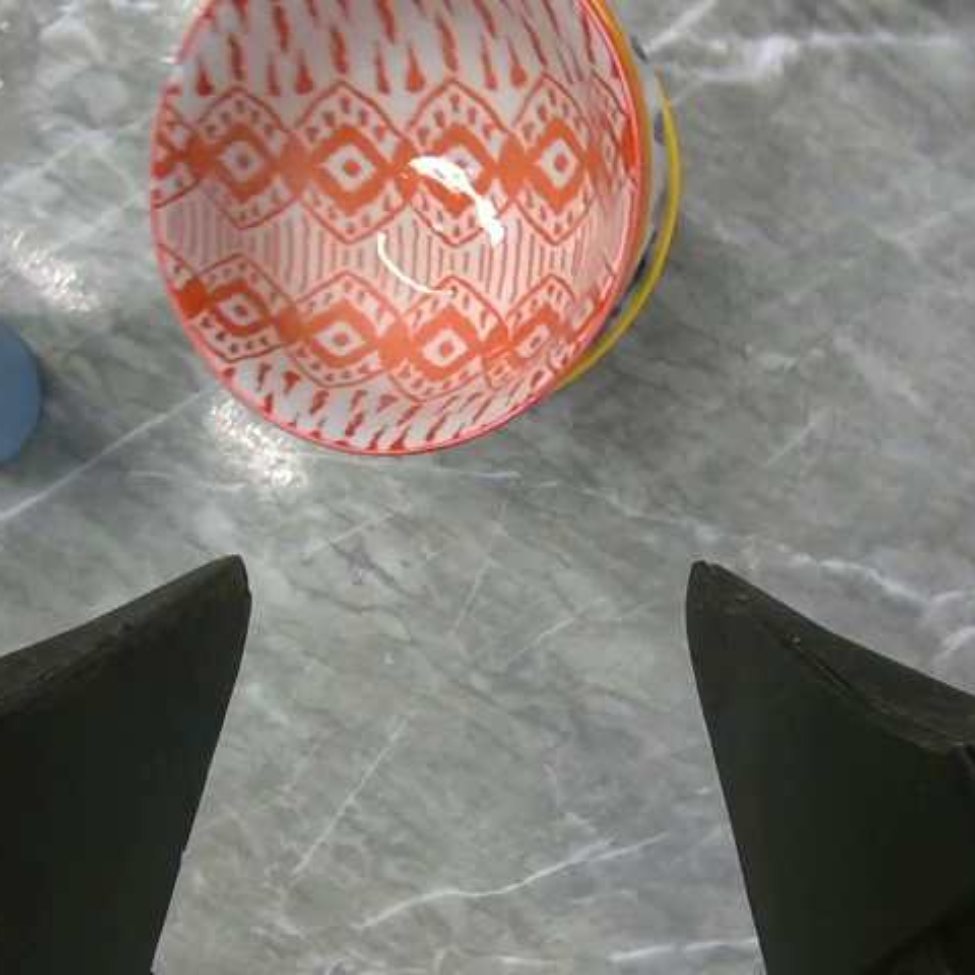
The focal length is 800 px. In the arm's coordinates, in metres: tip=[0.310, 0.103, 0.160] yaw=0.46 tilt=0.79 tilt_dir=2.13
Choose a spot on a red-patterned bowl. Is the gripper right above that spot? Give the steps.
Red-patterned bowl: at (401, 191)
Where the gripper would land: (521, 495)
Error right in the picture ≈ -0.029 m
Error up in the picture ≈ 0.092 m
Picture right, in the arm's axes = (cos(yaw), sin(yaw)) = (cos(0.46), sin(0.46)) = (0.896, 0.444)
Picture up, in the arm's axes = (-sin(yaw), cos(yaw)) = (-0.444, 0.896)
Move = error right * picture right + error up * picture up = -0.029 * (0.896, 0.444) + 0.092 * (-0.444, 0.896) = (-0.067, 0.070) m
Goal = tip + move = (0.310, 0.103) + (-0.067, 0.070) = (0.243, 0.173) m
Distance to move = sqrt((-0.067)^2 + 0.070^2) = 0.097 m
Lined up (within 0.02 m)? 0.097 >= 0.02, so no
